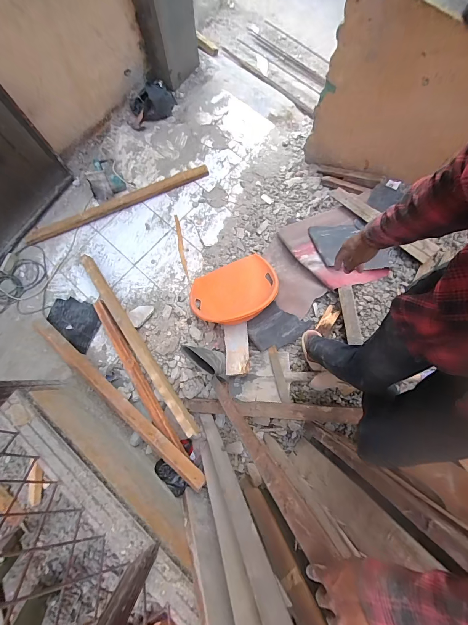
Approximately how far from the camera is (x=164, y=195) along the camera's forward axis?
182.4cm

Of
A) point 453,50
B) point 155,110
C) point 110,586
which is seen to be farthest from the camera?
point 155,110

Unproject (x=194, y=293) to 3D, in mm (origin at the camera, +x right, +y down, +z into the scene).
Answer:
(-215, -105, 1591)

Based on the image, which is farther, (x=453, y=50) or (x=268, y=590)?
(x=453, y=50)

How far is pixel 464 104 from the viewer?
40.98 inches

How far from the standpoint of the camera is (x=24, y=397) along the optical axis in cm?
113.8

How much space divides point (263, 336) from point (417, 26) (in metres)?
1.247

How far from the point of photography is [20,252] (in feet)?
5.820

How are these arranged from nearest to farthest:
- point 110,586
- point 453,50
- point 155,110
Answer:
1. point 453,50
2. point 110,586
3. point 155,110

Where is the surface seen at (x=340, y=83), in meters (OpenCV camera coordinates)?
(0.475, -1.018, 1.300)

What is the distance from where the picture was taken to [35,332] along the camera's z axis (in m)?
1.652

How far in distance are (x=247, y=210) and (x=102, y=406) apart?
1355mm

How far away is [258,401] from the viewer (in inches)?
53.15

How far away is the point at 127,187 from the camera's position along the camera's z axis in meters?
1.812

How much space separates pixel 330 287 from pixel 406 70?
838 millimetres

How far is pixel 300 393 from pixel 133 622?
3.983ft

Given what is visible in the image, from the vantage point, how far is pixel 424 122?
117.1cm

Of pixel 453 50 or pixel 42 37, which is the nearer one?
pixel 453 50

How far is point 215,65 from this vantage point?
7.085ft

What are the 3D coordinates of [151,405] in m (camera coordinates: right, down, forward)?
(-0.405, 0.452, 1.427)

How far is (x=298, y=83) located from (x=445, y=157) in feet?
4.734

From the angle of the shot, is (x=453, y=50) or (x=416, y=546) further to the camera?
(x=453, y=50)

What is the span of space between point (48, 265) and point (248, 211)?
1.265 meters
